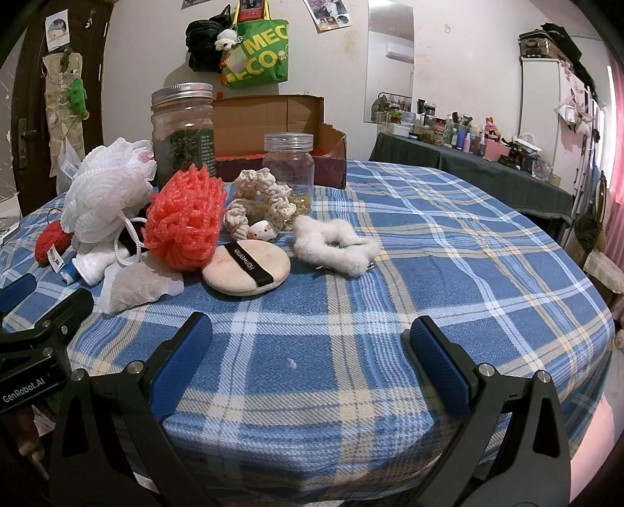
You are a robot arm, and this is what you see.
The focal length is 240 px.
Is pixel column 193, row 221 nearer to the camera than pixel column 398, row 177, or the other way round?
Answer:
Pixel column 193, row 221
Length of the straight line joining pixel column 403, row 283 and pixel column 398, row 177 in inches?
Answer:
11.7 inches
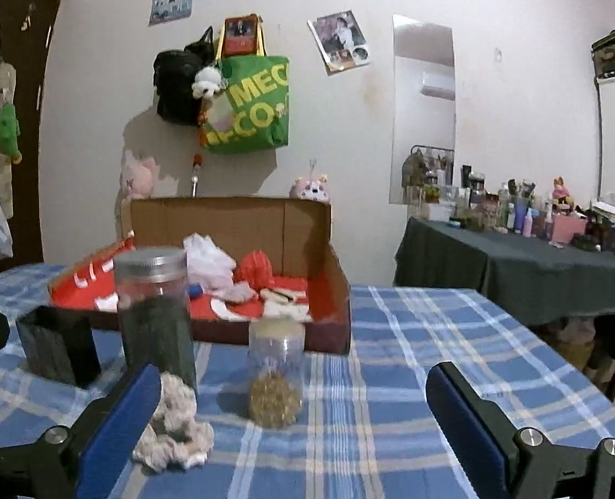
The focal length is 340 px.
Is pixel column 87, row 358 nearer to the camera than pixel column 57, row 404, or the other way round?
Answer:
Pixel column 57, row 404
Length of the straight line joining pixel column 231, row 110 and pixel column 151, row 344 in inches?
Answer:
43.5 inches
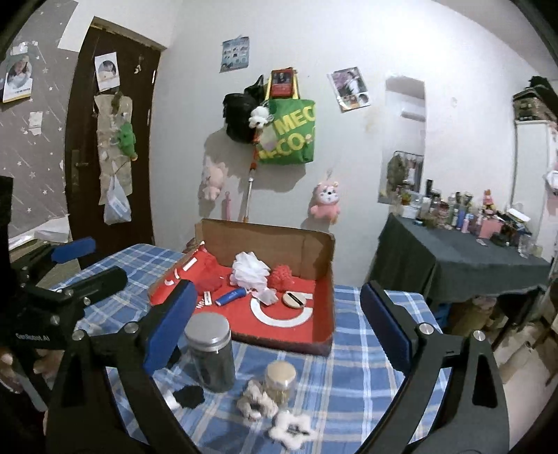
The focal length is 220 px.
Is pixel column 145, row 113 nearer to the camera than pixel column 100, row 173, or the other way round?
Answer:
Pixel column 100, row 173
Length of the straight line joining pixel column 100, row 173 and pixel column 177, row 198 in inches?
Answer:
26.4 inches
